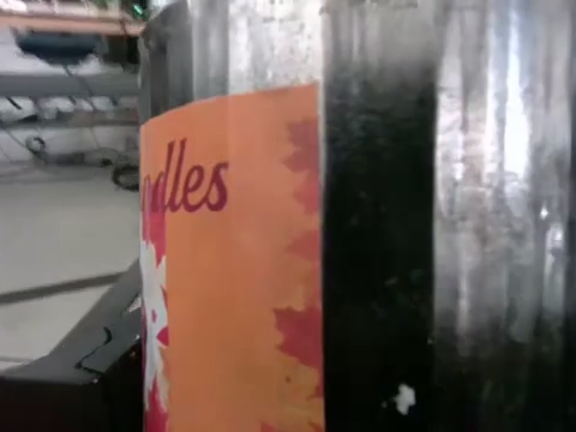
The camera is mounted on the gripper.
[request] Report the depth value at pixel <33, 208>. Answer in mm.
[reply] 1962
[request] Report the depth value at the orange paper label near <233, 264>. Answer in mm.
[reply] 51
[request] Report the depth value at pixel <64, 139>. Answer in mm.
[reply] 2529
